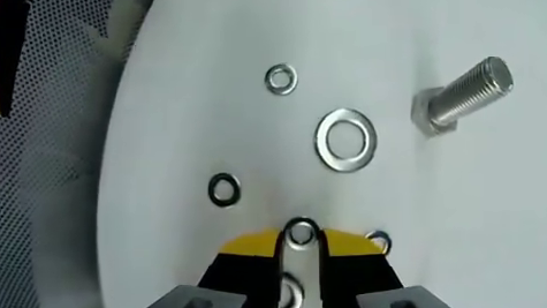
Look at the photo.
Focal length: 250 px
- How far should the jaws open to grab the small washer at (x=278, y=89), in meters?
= 0.019
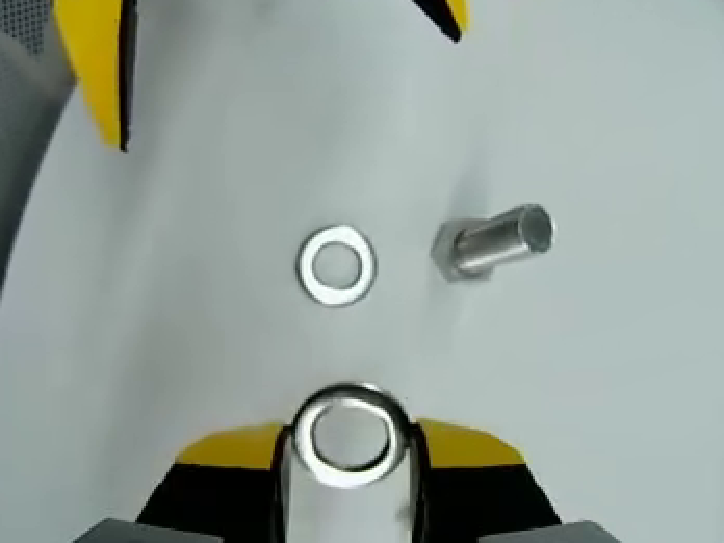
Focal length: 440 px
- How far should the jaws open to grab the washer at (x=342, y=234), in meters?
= 0.035
